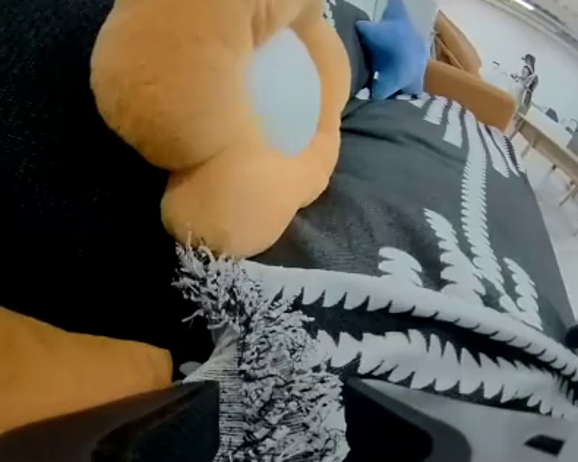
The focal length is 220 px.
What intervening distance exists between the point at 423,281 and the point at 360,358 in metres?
0.102

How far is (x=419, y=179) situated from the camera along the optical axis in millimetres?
318

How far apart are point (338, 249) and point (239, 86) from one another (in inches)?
6.28

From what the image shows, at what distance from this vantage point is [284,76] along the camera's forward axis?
0.170 metres

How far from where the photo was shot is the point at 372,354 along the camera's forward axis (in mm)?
139

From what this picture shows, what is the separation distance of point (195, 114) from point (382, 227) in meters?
0.208

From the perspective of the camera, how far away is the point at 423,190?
0.297 meters

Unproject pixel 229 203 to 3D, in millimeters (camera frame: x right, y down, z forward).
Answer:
(-41, -19, 151)

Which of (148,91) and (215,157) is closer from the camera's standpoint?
(148,91)

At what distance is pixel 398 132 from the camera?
43.0cm

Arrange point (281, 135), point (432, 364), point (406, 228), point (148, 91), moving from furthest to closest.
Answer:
1. point (406, 228)
2. point (281, 135)
3. point (432, 364)
4. point (148, 91)

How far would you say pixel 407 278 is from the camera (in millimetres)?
190

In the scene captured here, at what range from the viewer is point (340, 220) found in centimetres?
24.6

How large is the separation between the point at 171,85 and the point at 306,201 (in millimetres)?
175

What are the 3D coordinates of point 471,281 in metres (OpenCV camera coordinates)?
(0.183, 0.043, 0.180)

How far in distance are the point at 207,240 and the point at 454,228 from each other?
0.281 metres

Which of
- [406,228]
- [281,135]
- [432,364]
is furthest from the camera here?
[406,228]

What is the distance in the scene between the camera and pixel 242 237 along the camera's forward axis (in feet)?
0.541

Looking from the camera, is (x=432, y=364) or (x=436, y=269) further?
(x=436, y=269)

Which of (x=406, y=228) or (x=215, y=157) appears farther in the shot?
(x=406, y=228)

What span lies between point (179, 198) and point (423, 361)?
21.4cm

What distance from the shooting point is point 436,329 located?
0.476 feet

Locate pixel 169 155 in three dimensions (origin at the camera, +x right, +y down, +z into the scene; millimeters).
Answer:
(-71, -48, 123)
